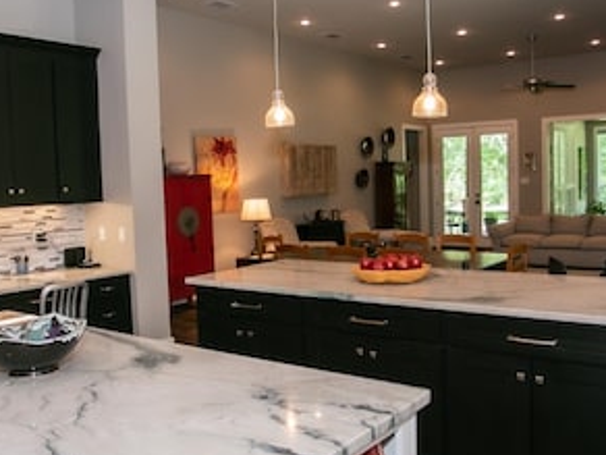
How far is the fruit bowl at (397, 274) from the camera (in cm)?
338.3
